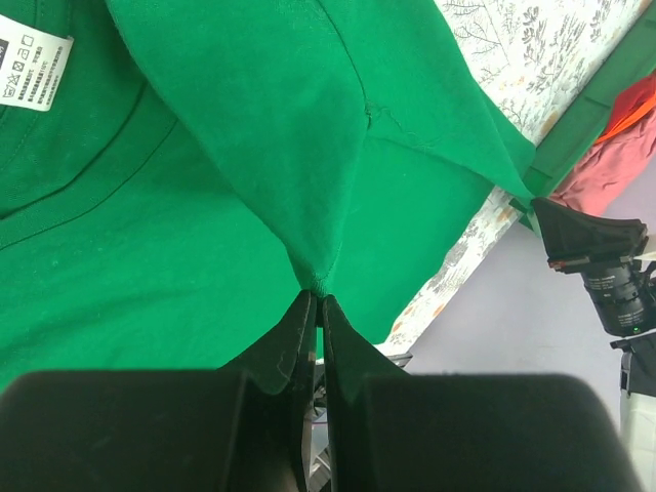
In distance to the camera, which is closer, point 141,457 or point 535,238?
point 141,457

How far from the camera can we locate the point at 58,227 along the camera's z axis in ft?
0.620

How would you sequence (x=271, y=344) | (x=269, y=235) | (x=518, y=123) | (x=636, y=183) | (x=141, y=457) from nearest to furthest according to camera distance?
(x=141, y=457), (x=271, y=344), (x=269, y=235), (x=518, y=123), (x=636, y=183)

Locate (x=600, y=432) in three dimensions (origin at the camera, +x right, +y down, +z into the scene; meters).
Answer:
(0.022, 0.014, 0.031)

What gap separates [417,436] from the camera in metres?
0.030

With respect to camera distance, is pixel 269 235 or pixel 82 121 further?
pixel 269 235

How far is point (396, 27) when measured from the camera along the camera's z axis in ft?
0.840

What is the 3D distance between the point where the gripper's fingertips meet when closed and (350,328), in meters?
0.048

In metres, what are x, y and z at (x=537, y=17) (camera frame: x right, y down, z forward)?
(0.209, -0.223, 0.381)

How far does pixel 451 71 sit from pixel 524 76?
0.192m

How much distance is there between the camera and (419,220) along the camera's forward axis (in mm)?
484

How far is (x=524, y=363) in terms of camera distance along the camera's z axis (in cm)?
80.6

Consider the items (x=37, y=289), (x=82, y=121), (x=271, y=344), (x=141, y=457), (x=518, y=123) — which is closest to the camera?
(x=141, y=457)

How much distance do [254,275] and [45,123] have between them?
0.187 metres

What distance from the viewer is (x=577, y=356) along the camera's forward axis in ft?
2.509

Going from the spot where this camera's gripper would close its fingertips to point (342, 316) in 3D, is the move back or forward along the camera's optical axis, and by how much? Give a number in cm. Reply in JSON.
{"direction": "back", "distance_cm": 3.6}

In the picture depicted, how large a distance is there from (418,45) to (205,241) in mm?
197

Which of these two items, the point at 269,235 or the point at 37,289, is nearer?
the point at 37,289

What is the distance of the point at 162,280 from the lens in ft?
0.839

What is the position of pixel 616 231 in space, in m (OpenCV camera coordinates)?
(0.364, -0.023, 0.487)

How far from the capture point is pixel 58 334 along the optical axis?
8.82 inches

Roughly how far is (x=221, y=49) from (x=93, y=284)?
143 mm

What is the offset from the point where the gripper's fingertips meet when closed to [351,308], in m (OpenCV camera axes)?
(0.040, 0.055, 0.356)

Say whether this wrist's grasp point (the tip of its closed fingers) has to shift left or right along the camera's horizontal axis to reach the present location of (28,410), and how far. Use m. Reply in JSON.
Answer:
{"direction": "left", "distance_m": 0.022}

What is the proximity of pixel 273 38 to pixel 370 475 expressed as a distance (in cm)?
19.2

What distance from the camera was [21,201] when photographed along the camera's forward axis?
0.171 metres

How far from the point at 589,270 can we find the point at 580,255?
21 mm
